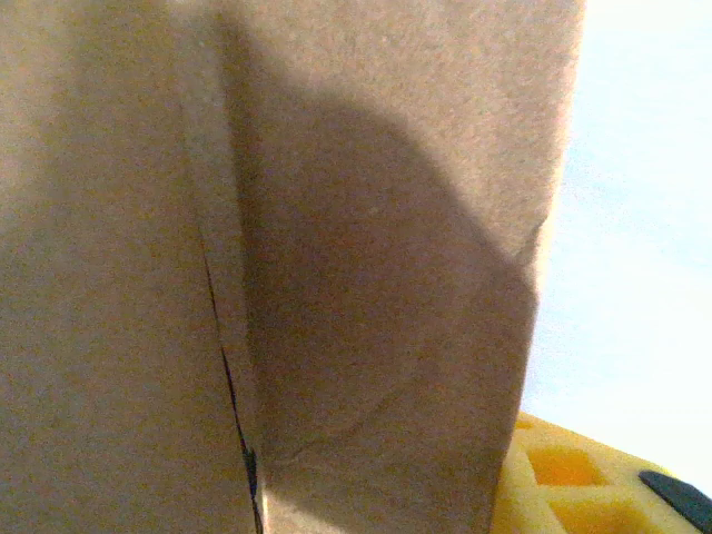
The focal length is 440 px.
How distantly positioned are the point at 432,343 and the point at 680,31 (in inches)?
8.65

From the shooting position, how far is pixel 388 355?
0.208 ft

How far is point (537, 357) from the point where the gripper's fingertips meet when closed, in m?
0.202

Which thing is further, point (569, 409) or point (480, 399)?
point (569, 409)

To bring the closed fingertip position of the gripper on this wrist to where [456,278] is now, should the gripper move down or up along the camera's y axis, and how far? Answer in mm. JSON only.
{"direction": "up", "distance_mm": 33}

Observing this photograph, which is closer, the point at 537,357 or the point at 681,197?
the point at 681,197

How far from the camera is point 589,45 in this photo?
21.6cm

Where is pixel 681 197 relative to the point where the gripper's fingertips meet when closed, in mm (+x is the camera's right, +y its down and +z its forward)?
(151, -67, 110)

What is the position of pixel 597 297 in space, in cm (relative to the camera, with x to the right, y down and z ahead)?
(13.1, 1.7, 23.5)

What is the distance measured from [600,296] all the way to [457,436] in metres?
0.207

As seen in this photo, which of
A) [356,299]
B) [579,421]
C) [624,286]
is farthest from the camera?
[579,421]

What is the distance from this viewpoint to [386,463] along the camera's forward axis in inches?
2.65

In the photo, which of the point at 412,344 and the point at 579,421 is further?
the point at 579,421

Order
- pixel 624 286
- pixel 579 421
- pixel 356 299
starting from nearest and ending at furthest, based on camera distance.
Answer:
1. pixel 356 299
2. pixel 624 286
3. pixel 579 421

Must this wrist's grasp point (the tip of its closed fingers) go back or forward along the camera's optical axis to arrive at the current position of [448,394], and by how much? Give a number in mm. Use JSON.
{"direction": "back", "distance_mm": 30}

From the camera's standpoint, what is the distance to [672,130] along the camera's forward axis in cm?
20.1

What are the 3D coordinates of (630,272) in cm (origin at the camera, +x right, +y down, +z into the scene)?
(14.1, 0.3, 22.3)

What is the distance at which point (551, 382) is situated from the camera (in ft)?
0.856

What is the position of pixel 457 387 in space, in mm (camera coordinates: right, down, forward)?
(14, 17, 63)

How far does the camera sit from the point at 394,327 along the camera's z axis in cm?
6.2

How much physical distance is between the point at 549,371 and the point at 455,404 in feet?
0.741

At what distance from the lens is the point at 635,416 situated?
0.234 meters

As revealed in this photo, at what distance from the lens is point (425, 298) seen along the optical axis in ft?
0.199

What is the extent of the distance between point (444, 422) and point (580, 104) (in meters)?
0.217

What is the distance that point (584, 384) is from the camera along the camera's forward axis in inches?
9.79
